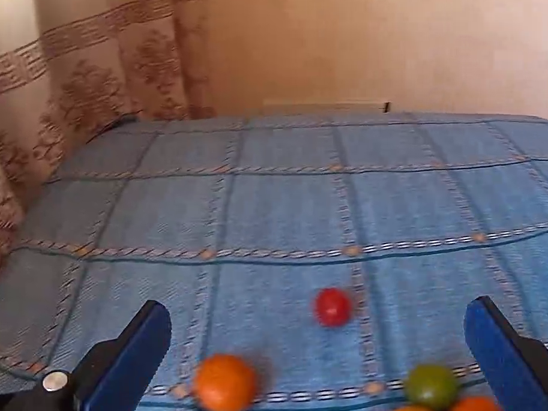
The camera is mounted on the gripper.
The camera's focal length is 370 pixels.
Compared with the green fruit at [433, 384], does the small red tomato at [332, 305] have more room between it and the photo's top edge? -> No.
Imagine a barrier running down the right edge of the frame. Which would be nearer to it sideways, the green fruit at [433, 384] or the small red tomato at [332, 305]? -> The green fruit.
